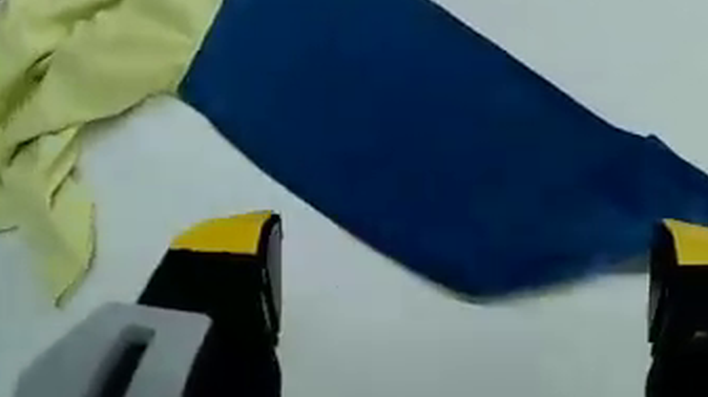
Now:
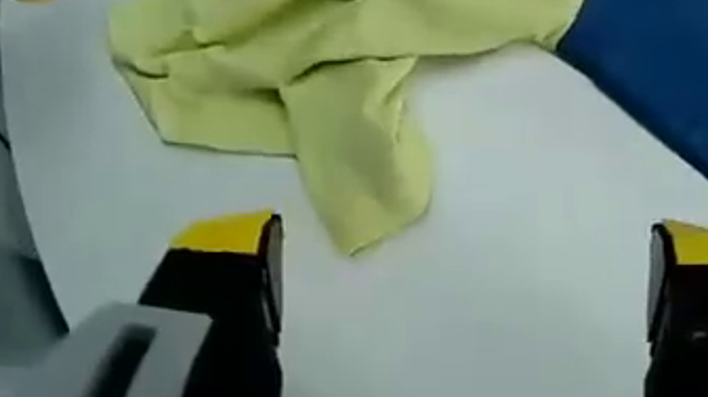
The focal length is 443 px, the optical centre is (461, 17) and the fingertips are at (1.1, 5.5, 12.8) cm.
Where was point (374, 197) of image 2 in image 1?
[59, 253]
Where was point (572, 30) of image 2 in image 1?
[189, 74]
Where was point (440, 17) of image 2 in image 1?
[86, 86]
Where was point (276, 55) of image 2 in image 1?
out of view
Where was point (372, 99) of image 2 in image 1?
[37, 173]
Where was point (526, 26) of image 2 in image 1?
[151, 79]
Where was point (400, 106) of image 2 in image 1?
[63, 173]
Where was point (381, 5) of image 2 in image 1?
[52, 82]
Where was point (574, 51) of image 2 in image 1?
[194, 94]
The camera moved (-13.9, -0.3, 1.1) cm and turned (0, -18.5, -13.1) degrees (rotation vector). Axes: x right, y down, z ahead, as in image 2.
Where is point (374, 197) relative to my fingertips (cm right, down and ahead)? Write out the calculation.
Same point in image 1: (59, 253)
Lens distortion: too large to triangulate
Depth ~ 18.2 cm
Right of the camera ~ -3.8 cm
Down from the camera ~ 8.0 cm
Offset = (right, down, depth) - fingertips = (-3.8, 8.0, 18.2) - (1.1, 5.5, 12.8) = (-4.9, 2.5, 5.4) cm
If I closed now, would that point be between the fingertips? no
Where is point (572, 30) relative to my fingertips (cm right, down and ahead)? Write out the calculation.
Same point in image 1: (189, 74)
Lens distortion: too large to triangulate
Depth ~ 23.7 cm
Right of the camera ~ 6.1 cm
Down from the camera ~ 0.7 cm
Offset = (right, down, depth) - fingertips = (6.1, 0.7, 23.7) - (1.1, 5.5, 12.8) = (5.0, -4.8, 10.9) cm
If I closed now, would that point be between the fingertips? no
